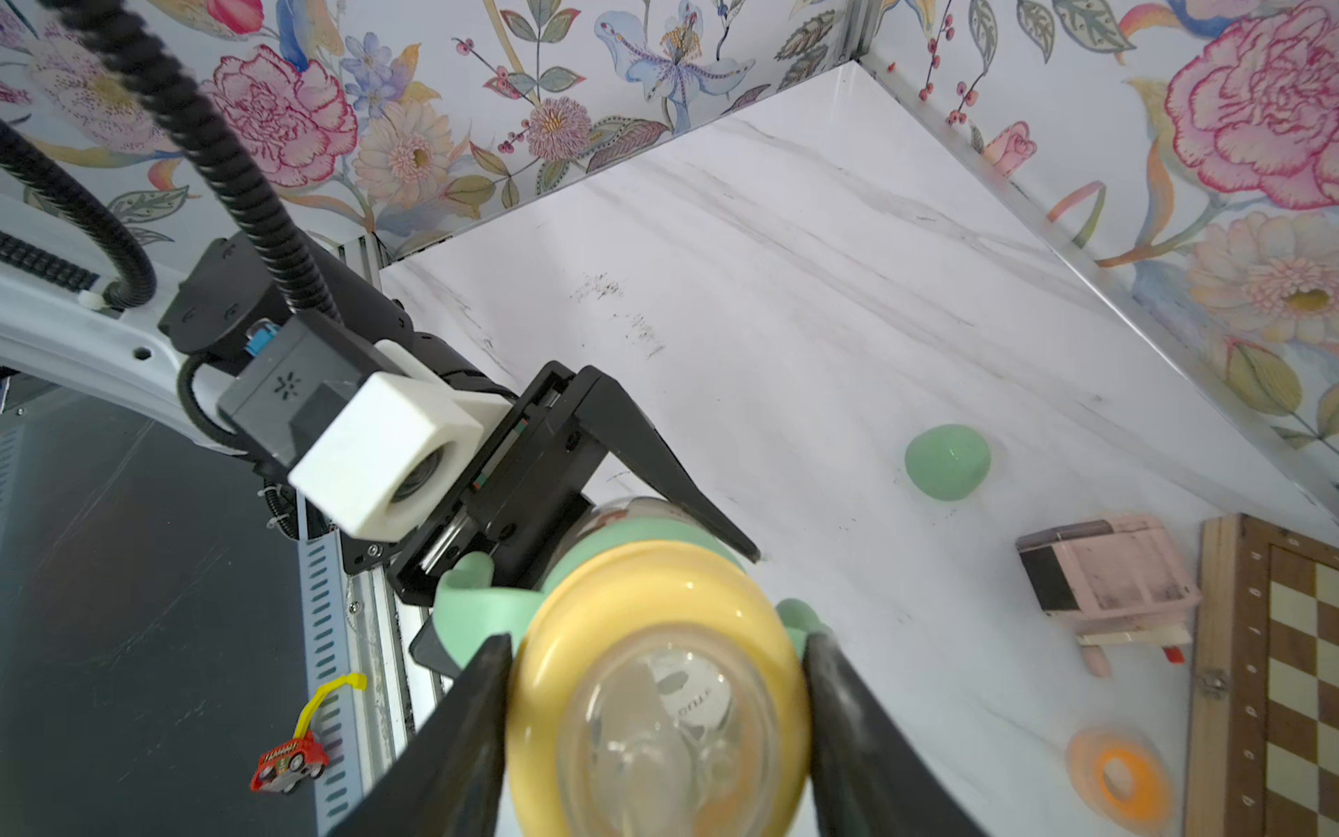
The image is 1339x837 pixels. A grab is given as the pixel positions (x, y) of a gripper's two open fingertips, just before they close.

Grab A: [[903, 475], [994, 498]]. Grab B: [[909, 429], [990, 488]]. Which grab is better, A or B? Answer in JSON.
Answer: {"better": "B", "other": "slips"}

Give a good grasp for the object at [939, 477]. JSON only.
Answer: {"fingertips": [[910, 427], [980, 503]]}

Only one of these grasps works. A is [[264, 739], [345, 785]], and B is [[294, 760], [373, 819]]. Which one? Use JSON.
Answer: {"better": "A", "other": "finger_hits_object"}

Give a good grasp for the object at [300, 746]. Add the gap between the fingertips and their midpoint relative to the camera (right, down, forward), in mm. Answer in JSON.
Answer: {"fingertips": [[298, 709], [342, 757]], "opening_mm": 60, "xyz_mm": [-280, 260, 394]}

